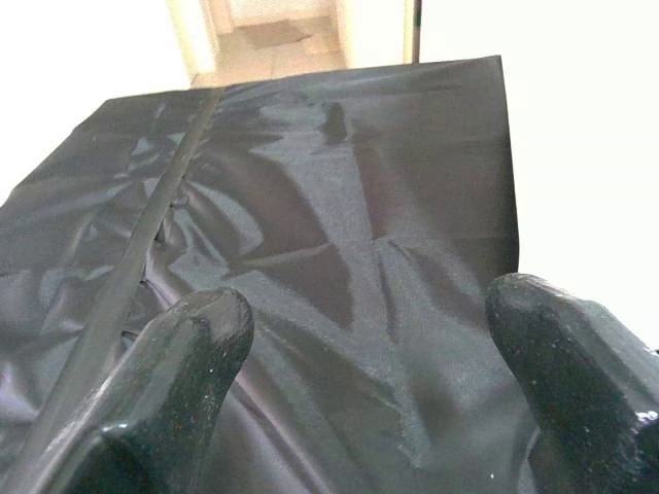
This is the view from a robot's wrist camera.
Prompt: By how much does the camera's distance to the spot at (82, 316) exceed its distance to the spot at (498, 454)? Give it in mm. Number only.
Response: 58

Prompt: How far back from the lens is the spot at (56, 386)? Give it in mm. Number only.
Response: 175

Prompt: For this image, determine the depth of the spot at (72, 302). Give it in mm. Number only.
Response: 208

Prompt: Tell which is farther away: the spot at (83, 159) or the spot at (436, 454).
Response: spot at (83, 159)

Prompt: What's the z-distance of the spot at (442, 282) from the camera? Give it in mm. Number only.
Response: 192

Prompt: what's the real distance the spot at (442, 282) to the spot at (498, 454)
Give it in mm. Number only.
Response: 74

